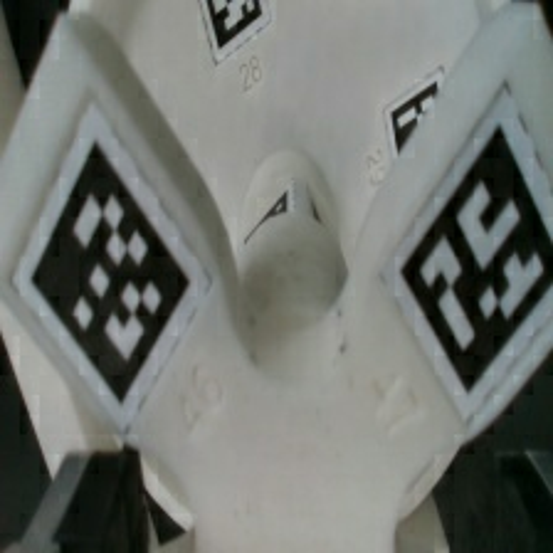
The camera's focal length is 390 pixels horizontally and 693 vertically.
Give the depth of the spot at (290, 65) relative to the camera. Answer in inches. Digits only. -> 6.6
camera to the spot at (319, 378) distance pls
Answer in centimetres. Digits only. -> 7.3
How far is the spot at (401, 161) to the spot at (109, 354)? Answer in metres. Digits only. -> 0.055
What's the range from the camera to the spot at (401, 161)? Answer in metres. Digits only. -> 0.068
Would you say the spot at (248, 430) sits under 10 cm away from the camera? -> yes
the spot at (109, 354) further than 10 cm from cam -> no
